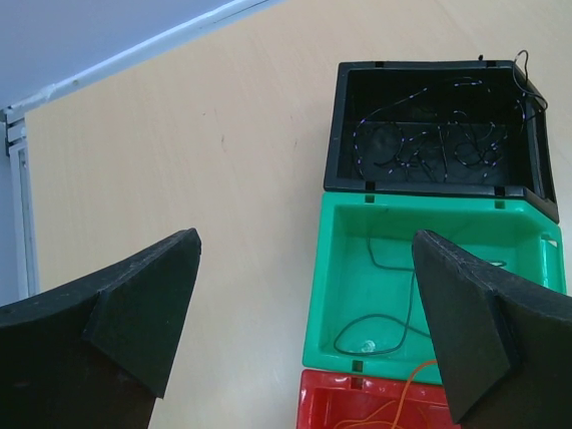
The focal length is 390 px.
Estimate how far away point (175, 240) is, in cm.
13.0
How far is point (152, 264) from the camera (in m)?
0.110
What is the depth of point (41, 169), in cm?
43.3
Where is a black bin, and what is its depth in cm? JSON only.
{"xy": [445, 128], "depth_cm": 38.0}
